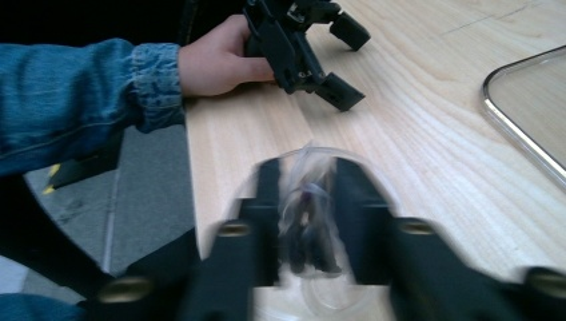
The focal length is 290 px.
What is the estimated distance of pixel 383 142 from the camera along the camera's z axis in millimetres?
240

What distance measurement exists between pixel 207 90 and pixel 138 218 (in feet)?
3.172

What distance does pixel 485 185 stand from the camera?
200 mm

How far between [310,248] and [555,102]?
0.251 m

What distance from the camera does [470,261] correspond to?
0.174 meters

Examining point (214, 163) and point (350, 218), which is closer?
point (350, 218)

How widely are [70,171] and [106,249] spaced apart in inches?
20.41

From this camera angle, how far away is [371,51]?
0.315 metres

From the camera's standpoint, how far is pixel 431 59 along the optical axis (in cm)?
28.6

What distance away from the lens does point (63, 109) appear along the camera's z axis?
27.2 cm

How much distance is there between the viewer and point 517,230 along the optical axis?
179mm

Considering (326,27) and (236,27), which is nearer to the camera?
(236,27)

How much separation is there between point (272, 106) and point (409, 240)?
241 millimetres

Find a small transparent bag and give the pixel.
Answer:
(309, 221)

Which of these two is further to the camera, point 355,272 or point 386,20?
point 386,20

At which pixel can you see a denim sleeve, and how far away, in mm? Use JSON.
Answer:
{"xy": [80, 100], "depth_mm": 277}

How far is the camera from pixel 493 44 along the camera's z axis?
0.918 ft

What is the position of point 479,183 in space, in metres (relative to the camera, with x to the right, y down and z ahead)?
(0.139, 0.016, 0.201)

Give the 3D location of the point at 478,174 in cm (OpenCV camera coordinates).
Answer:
(14.1, 0.9, 20.6)
